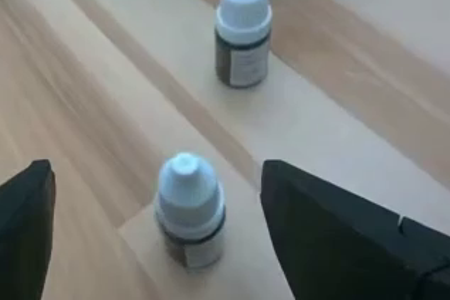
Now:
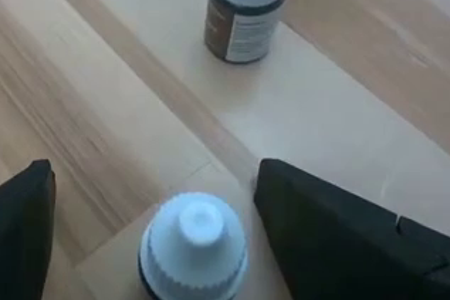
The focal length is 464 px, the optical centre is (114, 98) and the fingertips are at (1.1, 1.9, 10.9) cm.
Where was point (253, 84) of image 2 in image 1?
[251, 103]
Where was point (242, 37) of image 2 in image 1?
[239, 67]
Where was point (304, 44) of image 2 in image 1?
[291, 72]
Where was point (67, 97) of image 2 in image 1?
[111, 111]
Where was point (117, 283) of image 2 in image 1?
[146, 242]
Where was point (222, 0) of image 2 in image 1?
[221, 40]
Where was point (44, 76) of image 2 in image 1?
[95, 96]
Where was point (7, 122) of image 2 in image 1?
[68, 129]
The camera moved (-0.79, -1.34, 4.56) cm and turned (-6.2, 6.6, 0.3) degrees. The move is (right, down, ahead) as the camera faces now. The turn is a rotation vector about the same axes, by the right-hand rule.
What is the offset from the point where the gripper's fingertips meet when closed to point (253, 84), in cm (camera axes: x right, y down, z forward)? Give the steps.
Same point in image 1: (251, 103)
Lens distortion: small
Without the rotation = (251, 103) rotated by (6.2, -6.6, -0.3) degrees = (195, 53)
Shift in x = 195 - 253 = -58 px
Pixels from centre = 195 - 114 = 81 px
Depth = (focal length × move right - pixels from centre × move ahead) / shift = (464 × (-0.79) - 81 × 4.56) / (-58) = (-366.56 - 369.36) / (-58) = -735.92 / (-58) = 12.7 cm
Right of the camera = (x - centre x) × depth / focal length = (253 - 114) × 12.7 / 464 = 3.8 cm
Down from the camera = (y - centre y) × depth / focal length = (84 - 98) × 12.7 / 464 = -0.4 cm
From the fingertips = (right, down, depth) - fingertips = (3.8, -0.4, 12.7) - (1.1, 1.9, 10.9) = (2.7, -2.3, 1.8) cm
Between the fingers? no
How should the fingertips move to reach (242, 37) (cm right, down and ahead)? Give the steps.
Same point in image 1: (239, 67)
Lens distortion: small
Without the rotation = (239, 67) rotated by (6.2, -6.6, -0.3) degrees = (184, 17)
Shift in x = 184 - 242 = -58 px
Pixels from centre = 184 - 114 = 70 px
Depth = (focal length × move right - pixels from centre × move ahead) / shift = (464 × (-0.79) - 70 × 4.56) / (-58) = (-366.56 - 319.2) / (-58) = -685.76 / (-58) = 11.8 cm
Right of the camera = (x - centre x) × depth / focal length = (242 - 114) × 11.8 / 464 = 3.3 cm
Down from the camera = (y - centre y) × depth / focal length = (37 - 98) × 11.8 / 464 = -1.6 cm
From the fingertips = (right, down, depth) - fingertips = (3.3, -1.6, 11.8) - (1.1, 1.9, 10.9) = (2.2, -3.5, 0.9) cm
Between the fingers? no
